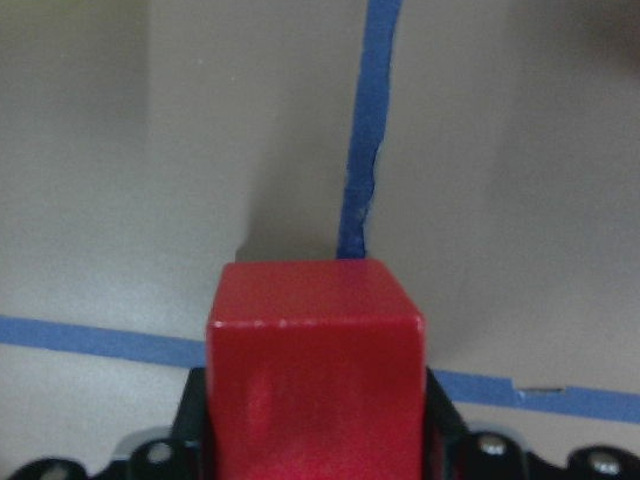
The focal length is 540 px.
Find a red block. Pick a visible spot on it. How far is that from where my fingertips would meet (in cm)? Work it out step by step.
Where the fingertips would meet: pixel (307, 395), depth: about 16.0 cm
Red block: pixel (316, 342), depth: about 12.2 cm
Ahead = object depth - fingertip depth = 12.2 - 16.0 = -3.8 cm
Right of the fingertips: about -0.1 cm
Down from the fingertips: about -2.6 cm
Total distance = sqrt(ahead^2 + right^2 + down^2) = sqrt((-3.8)^2 + (-0.1)^2 + (-2.6)^2) = 4.6 cm
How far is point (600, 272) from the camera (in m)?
0.163
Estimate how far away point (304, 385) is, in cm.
12.3
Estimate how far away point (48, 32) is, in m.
0.165
